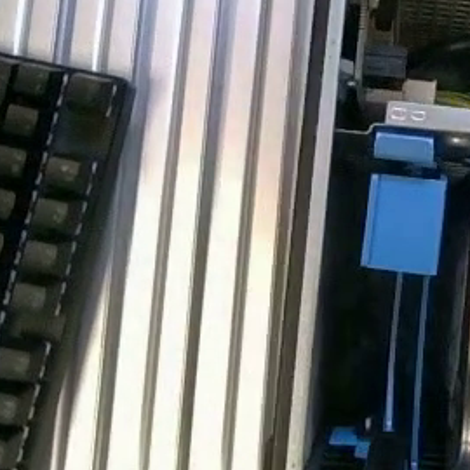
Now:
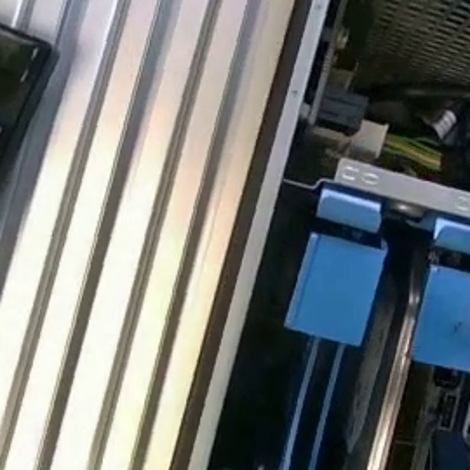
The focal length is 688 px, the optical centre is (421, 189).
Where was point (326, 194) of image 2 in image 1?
[379, 136]
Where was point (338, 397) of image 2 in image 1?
[430, 342]
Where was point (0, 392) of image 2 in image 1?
[133, 405]
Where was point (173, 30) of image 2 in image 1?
[232, 49]
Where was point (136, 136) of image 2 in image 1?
[215, 152]
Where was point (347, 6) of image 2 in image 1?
out of view
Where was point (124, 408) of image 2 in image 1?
[244, 405]
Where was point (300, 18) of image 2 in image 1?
out of view
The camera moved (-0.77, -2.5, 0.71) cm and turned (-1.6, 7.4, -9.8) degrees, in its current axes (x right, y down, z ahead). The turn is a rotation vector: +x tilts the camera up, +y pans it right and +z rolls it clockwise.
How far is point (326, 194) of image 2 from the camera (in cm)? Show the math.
Same point in image 1: (379, 136)
Lens distortion: small
With the camera's turn undone = (379, 136) rotated by (1.6, -7.4, 9.8) degrees = (300, 102)
Shift in y = 102 − 194 = -92 px
Pixels from centre = 102 − 189 = -87 px
Depth = (focal length × move down − pixels from centre × move ahead) ÷ shift = (688 × (-2.5) − (-87) × 0.71) ÷ (-92) = (-1720 − (-61.77)) ÷ (-92) = -1658.23 ÷ (-92) = 18.0 cm
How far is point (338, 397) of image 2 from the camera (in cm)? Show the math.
Same point in image 1: (430, 342)
Lens distortion: small
With the camera's turn undone = (430, 342) rotated by (1.6, -7.4, 9.8) degrees = (317, 315)
Shift in y = 315 − 397 = -82 px
Pixels from centre = 315 − 189 = 126 px
Depth = (focal length × move down − pixels from centre × move ahead) ÷ shift = (688 × (-2.5) − 126 × 0.71) ÷ (-82) = (-1720 − 89.46) ÷ (-82) = -1809.46 ÷ (-82) = 22.1 cm
